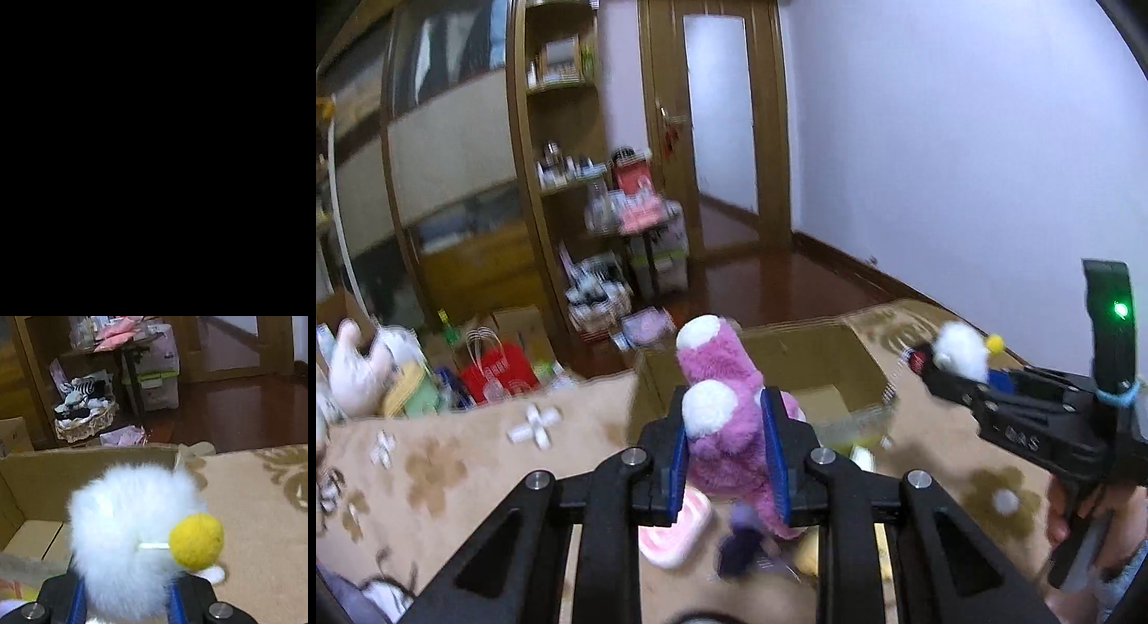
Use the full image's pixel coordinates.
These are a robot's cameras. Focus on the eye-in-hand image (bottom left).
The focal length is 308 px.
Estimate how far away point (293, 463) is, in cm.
38.3
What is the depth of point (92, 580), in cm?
9.3
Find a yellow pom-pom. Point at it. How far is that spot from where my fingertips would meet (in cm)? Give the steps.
Where the fingertips would meet: at (128, 558), depth ~ 12.9 cm
Yellow pom-pom: at (198, 540), depth ~ 8.1 cm
Forward = object depth - fingertip depth = 8.1 - 12.9 = -4.8 cm
Right of the fingertips ~ 1.9 cm
Down from the fingertips ~ -1.8 cm
Straight-line distance = sqrt(forward**2 + right**2 + down**2) = sqrt((-4.8)**2 + 1.9**2 + (-1.8)**2) = 5.5 cm
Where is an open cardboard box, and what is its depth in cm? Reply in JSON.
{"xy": [7, 492], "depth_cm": 39.0}
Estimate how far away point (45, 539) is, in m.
0.38
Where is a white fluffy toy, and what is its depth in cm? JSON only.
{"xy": [127, 522], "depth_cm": 9.3}
